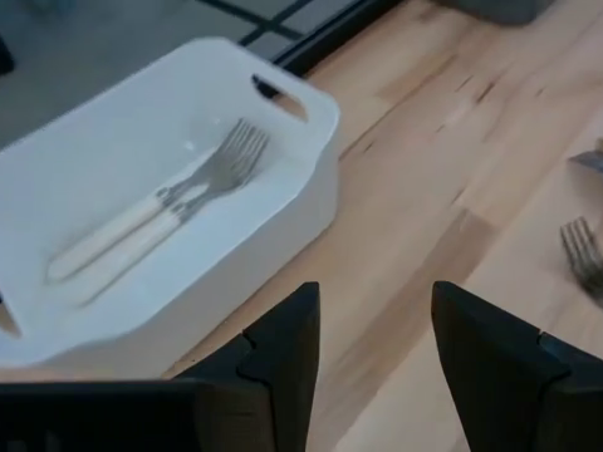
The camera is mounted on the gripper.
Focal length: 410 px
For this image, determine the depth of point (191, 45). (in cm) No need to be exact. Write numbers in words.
Twenty-eight centimetres
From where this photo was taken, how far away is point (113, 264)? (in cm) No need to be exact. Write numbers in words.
Twenty-eight centimetres
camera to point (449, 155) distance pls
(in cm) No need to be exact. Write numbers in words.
Twenty-nine centimetres
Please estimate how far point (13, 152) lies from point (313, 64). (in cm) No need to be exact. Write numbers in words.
Twenty-four centimetres
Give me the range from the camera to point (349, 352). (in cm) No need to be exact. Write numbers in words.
Twenty-three centimetres
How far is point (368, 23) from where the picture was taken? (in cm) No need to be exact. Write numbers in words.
Forty centimetres
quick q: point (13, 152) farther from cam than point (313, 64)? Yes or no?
No
